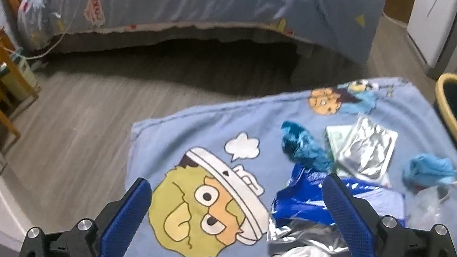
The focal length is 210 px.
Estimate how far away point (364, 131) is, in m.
0.245
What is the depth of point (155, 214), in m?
0.225
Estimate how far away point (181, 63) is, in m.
0.796
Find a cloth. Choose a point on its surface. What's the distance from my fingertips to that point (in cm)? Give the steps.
Where the fingertips would meet: pixel (237, 174), depth ≈ 13.1 cm
Cloth: pixel (300, 146), depth ≈ 23.9 cm
Forward = object depth - fingertip depth = 23.9 - 13.1 = 10.8 cm
Right of the fingertips ≈ 7.2 cm
Down from the fingertips ≈ -0.4 cm
Distance = sqrt(forward^2 + right^2 + down^2) = sqrt(10.8^2 + 7.2^2 + (-0.4)^2) = 13.0 cm
